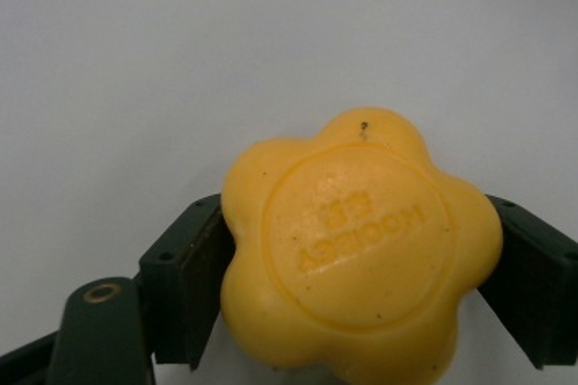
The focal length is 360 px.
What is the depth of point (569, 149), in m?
0.113
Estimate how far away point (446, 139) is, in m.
0.114
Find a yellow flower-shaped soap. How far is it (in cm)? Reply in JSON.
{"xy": [368, 234], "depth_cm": 6.0}
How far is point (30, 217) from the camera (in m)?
0.109
